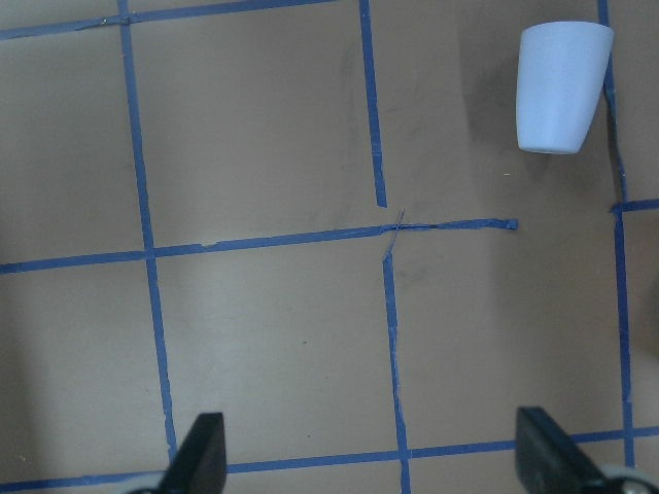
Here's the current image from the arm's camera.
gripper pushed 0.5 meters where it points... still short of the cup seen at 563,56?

No

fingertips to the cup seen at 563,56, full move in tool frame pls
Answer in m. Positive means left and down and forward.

(-0.190, -0.195, 0.281)

